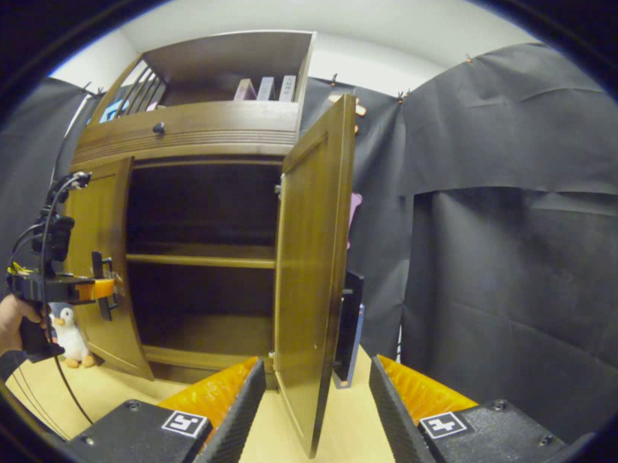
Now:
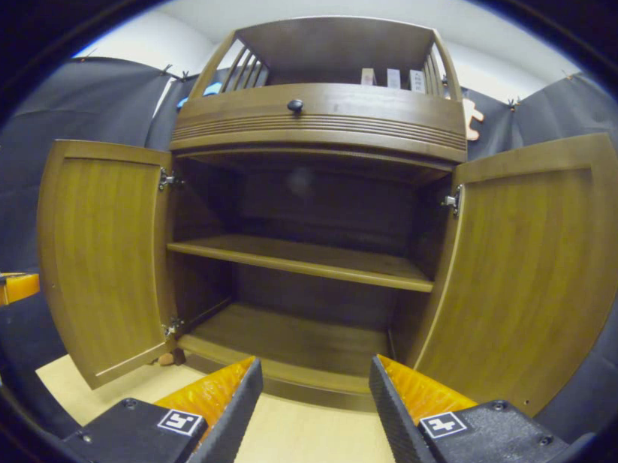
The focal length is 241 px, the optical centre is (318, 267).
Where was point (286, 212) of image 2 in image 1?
[165, 217]
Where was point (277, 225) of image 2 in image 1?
[159, 229]
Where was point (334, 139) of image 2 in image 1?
[183, 152]
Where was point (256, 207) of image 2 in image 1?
[141, 215]
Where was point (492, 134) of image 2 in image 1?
[373, 128]
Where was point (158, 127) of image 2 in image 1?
[68, 147]
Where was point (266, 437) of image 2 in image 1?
hidden
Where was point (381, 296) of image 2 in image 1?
[258, 283]
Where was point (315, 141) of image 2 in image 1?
[169, 156]
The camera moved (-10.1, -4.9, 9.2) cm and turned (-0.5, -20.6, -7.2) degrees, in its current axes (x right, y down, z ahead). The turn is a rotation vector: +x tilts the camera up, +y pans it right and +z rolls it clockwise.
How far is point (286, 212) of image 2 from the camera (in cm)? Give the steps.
Same point in image 1: (165, 217)
Lens distortion: too large to triangulate
Depth by eye ≈ 59.8 cm
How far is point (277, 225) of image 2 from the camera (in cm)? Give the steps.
Same point in image 1: (159, 229)
Lens distortion: too large to triangulate
Depth by eye ≈ 60.8 cm
